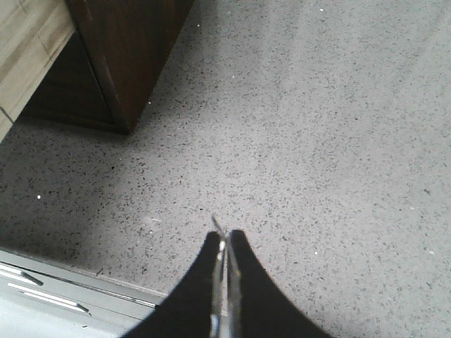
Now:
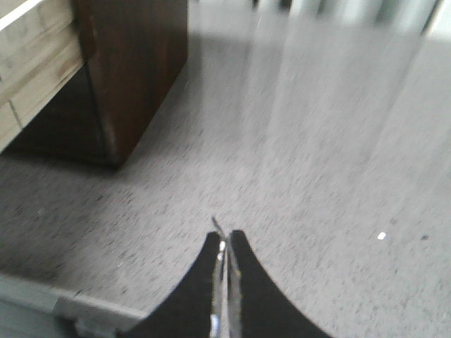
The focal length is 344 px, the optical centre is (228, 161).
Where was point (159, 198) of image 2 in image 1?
[174, 168]
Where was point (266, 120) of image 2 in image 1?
[289, 68]
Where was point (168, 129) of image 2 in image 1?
[180, 83]
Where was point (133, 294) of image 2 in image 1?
[153, 273]
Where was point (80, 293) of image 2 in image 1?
[101, 272]
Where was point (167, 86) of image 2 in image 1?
[177, 29]
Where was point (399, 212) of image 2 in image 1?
[433, 179]
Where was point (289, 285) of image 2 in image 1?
[310, 264]
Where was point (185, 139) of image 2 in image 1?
[199, 95]
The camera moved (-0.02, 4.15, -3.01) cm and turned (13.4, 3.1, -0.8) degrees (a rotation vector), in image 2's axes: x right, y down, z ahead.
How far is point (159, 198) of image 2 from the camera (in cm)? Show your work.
Same point in image 1: (174, 168)
Lens distortion: small
With the camera's turn undone = (174, 168) rotated by (-13.4, -3.1, 0.8) degrees = (152, 250)
Disparity in y = 250 − 198 = 52 px
Pixels from centre = 250 − 161 = 89 px
Depth = (focal length × move down − pixels from centre × move ahead) / disparity = (344 × 4.15 − 89 × (-3.01)) / 52 = (1427.6 − (-267.89)) / 52 = 1695.49 / 52 = 32.6 cm
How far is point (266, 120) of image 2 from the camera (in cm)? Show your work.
Same point in image 1: (289, 68)
Lens distortion: small
With the camera's turn undone = (289, 68) rotated by (-13.4, -3.1, 0.8) degrees = (269, 152)
Disparity in y = 152 − 120 = 32 px
Pixels from centre = 152 − 161 = -9 px
Depth = (focal length × move down − pixels from centre × move ahead) / disparity = (344 × 4.15 − (-9) × (-3.01)) / 32 = (1427.6 − 27.09) / 32 = 1400.51 / 32 = 43.8 cm
